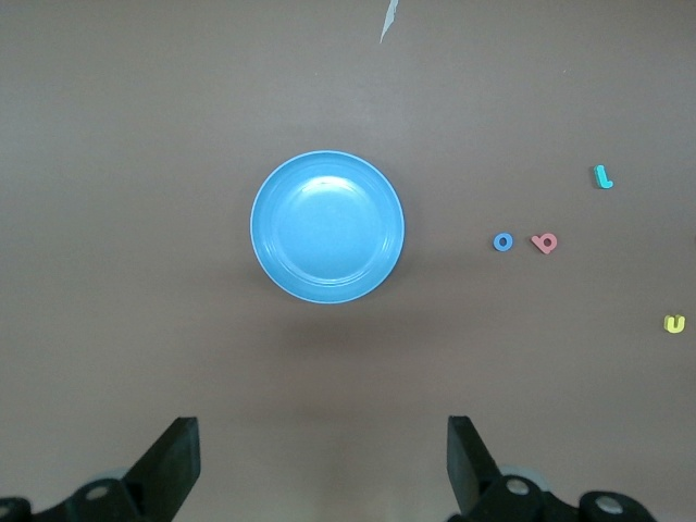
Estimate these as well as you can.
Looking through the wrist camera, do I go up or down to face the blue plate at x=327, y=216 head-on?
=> up
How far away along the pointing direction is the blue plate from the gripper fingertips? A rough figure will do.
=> roughly 401mm
